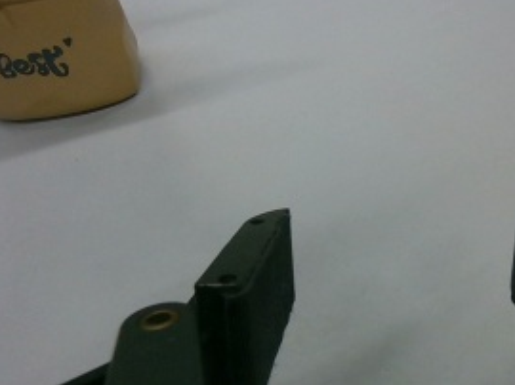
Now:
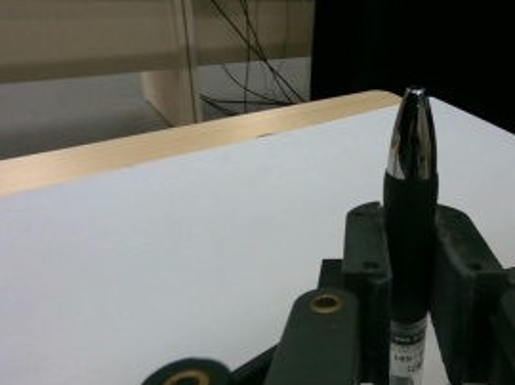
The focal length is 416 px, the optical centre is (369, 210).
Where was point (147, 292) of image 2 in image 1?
[389, 26]
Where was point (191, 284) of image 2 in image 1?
[424, 23]
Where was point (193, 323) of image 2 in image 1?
[436, 46]
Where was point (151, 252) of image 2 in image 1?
[381, 2]
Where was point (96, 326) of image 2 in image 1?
[358, 44]
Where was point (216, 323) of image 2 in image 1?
[455, 47]
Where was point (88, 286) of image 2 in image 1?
[340, 20]
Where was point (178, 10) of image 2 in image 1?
out of view
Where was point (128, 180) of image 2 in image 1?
out of view
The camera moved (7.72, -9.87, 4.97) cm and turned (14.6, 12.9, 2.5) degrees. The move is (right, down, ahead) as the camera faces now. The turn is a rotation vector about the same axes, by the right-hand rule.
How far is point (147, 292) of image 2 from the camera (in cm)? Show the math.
In image 1: (389, 26)
Lens distortion: small
With the camera's turn undone = (389, 26) rotated by (-14.6, -12.9, -2.5) degrees = (291, 142)
Disparity in y = 142 − 292 = -150 px
Pixels from centre = 142 − 210 = -68 px
Depth = (focal length × move down − pixels from centre × move ahead) ÷ disparity = (416 × (-9.87) − (-68) × 4.97) ÷ (-150) = (-4105.92 − (-337.96)) ÷ (-150) = -3767.96 ÷ (-150) = 25.1 cm
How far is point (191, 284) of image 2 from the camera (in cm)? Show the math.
In image 1: (424, 23)
Lens distortion: small
With the camera's turn undone = (424, 23) rotated by (-14.6, -12.9, -2.5) degrees = (323, 140)
Disparity in y = 140 − 284 = -144 px
Pixels from centre = 140 − 210 = -70 px
Depth = (focal length × move down − pixels from centre × move ahead) ÷ disparity = (416 × (-9.87) − (-70) × 4.97) ÷ (-144) = (-4105.92 − (-347.9)) ÷ (-144) = -3758.02 ÷ (-144) = 26.1 cm
